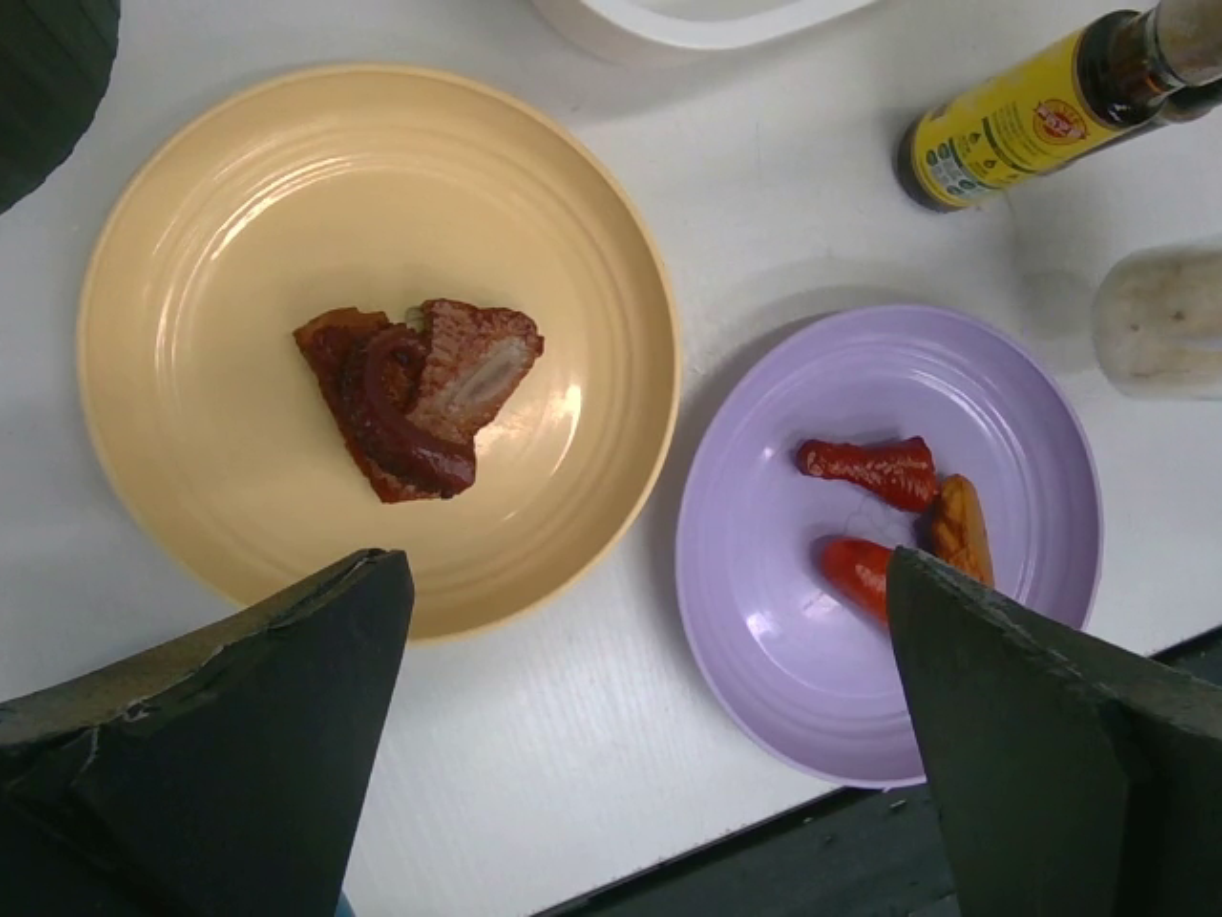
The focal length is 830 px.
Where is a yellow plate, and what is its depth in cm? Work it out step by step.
Position in the image: (380, 190)
Endpoints: (84, 287), (676, 403)
Apparent size = √((676 − 84)² + (403 − 287)²) = 603 px
Physical size ≈ 19.9 cm
Distance = focal length × physical size ÷ apparent size = 830 × 19.9 ÷ 603 = 27.4 cm
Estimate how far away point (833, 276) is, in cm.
35.5
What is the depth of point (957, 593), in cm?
11.6
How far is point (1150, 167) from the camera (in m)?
0.396
